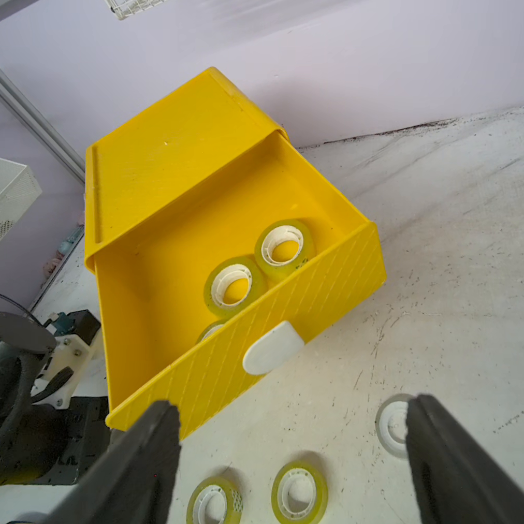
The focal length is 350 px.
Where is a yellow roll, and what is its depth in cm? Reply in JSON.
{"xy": [300, 494], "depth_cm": 31.5}
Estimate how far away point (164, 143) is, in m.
0.355
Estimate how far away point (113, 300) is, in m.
0.267
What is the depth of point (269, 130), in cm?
28.7
